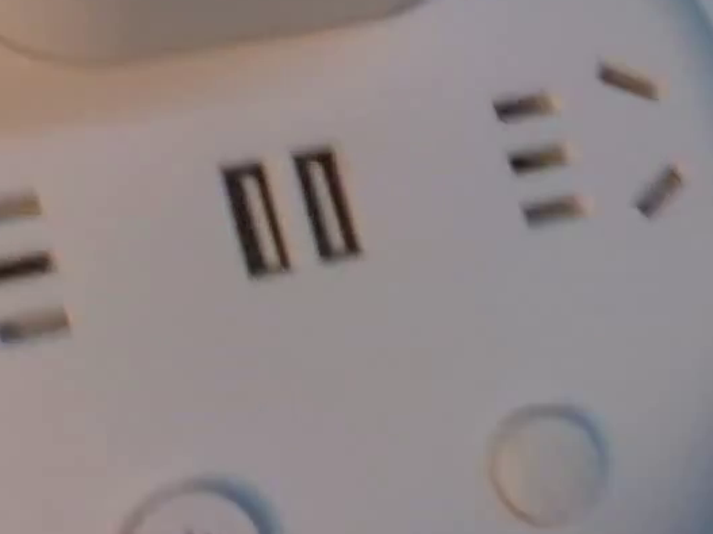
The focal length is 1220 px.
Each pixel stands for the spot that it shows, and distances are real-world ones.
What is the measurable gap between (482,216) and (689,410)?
1.41 inches

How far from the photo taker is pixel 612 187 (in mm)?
158

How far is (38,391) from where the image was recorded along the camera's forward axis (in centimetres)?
13.6

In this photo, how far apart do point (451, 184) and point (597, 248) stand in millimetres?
20

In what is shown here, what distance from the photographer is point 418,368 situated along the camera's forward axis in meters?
0.147

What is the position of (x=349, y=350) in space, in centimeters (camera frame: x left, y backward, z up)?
(0.1, -14.5, -1.0)

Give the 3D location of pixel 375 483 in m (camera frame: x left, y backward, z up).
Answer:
(-0.002, -0.142, -0.025)

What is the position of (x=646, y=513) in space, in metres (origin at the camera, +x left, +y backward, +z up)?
(-0.036, -0.150, -0.030)

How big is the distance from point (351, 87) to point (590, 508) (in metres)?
0.060

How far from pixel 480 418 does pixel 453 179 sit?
0.030m

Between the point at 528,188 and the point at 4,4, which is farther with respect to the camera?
the point at 528,188

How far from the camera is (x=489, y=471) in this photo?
0.145m

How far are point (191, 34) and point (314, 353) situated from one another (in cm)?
4.0

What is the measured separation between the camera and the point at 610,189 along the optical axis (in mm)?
158

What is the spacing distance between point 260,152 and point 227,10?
0.018 meters

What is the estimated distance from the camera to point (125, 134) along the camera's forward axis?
14.5cm

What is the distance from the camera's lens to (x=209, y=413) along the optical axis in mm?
139

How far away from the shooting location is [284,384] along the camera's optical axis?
0.467 feet

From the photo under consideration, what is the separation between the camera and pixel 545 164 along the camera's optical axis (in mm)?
157
